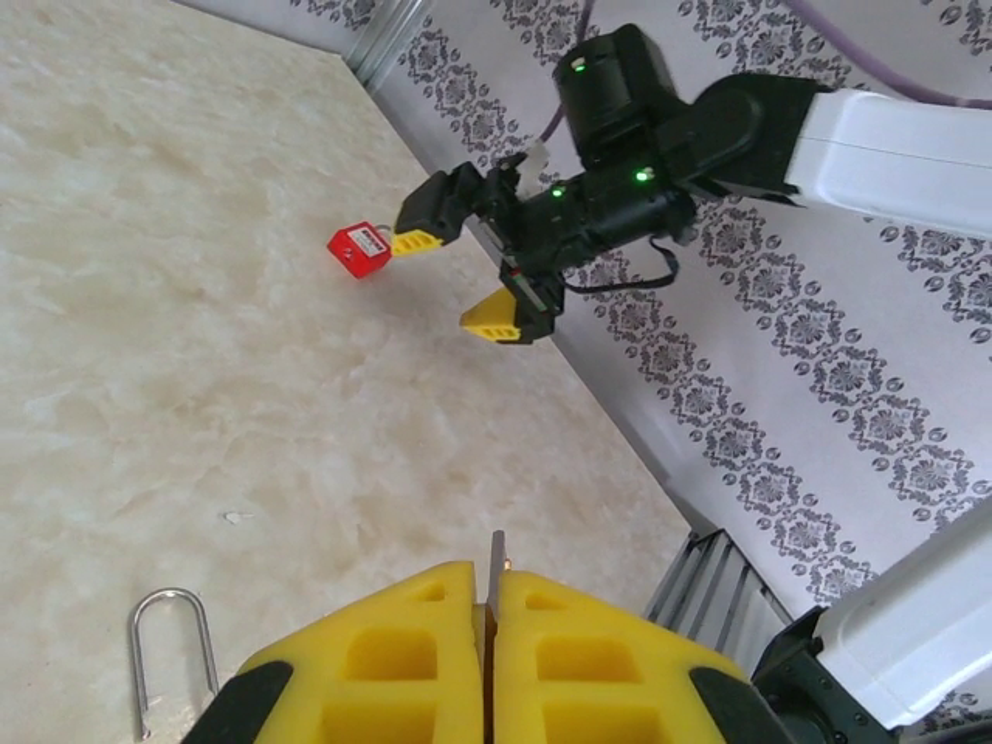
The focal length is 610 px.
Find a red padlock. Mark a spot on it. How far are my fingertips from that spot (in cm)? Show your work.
Where the fingertips would meet: pixel (490, 599), depth ≈ 9.4 cm
Red padlock: pixel (360, 247), depth ≈ 50.4 cm
Forward = object depth − fingertip depth = 50.4 − 9.4 = 41.0 cm
Right of the fingertips ≈ -10.4 cm
Down from the fingertips ≈ -14.2 cm
Distance = √(forward² + right² + down²) = √(41.0² + (-10.4)² + (-14.2)²) = 44.6 cm
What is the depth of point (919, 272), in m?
0.549
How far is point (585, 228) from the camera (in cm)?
39.7
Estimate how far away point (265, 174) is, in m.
0.512
